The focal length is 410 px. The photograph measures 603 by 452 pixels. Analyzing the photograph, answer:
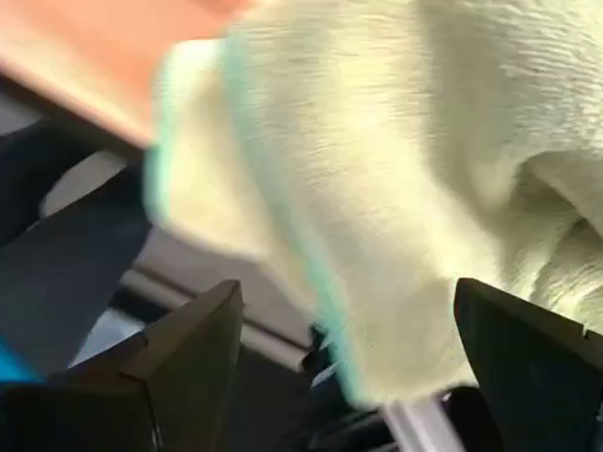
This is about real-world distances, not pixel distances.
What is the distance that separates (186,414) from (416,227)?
0.09m

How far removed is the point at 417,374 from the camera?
14.4 centimetres

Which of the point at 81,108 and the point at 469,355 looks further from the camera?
the point at 81,108

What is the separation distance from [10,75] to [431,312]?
0.749ft

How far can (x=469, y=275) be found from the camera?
0.435 feet

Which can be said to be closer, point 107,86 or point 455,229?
point 455,229

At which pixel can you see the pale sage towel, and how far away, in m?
(496,177), 0.116 m

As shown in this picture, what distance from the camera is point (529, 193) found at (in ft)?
0.39

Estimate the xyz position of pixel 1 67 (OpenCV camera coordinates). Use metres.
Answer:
(-0.148, -0.079, 0.204)

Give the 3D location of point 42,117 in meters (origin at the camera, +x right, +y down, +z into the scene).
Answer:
(-0.136, -0.057, 0.216)

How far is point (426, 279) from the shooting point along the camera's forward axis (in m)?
0.13

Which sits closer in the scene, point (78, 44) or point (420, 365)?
point (420, 365)

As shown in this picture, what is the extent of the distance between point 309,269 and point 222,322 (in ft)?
0.18

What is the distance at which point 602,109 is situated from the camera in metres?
0.10

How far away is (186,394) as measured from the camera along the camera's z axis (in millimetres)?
72

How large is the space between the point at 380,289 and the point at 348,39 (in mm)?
78

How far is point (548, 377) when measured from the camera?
68mm

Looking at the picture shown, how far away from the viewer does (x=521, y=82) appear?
0.10 metres
